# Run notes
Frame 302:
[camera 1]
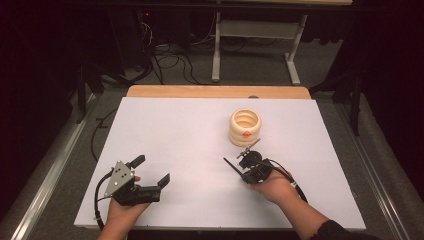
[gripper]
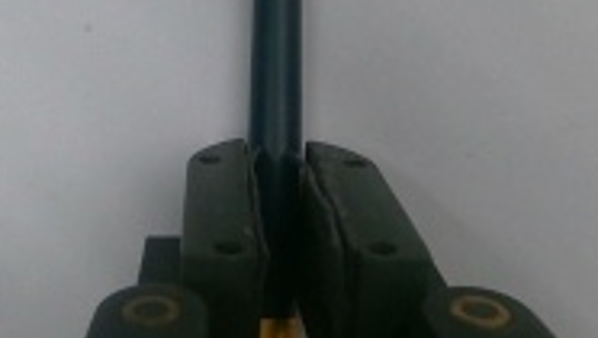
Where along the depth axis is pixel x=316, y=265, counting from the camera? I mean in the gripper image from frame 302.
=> The picture puts pixel x=316, y=265 at a depth of 8.4 centimetres.
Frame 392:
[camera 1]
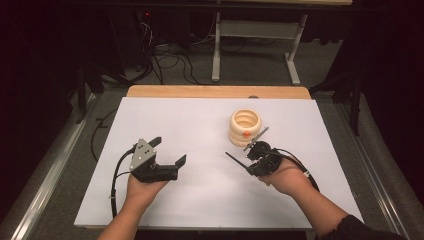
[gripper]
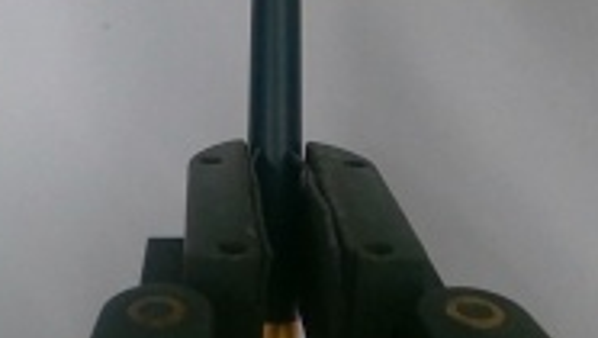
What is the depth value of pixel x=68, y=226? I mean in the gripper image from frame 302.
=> From the lens, pixel x=68, y=226 is about 10.6 centimetres away.
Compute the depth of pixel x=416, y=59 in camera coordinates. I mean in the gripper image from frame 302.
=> The depth at pixel x=416, y=59 is 11.2 centimetres.
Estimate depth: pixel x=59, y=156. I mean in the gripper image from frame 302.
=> The depth at pixel x=59, y=156 is 10.6 centimetres.
